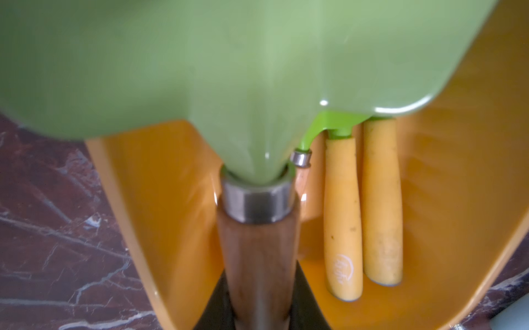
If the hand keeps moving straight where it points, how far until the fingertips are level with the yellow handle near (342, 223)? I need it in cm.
around 2.2 centimeters
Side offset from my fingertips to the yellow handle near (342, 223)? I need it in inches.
right: 1.9 inches
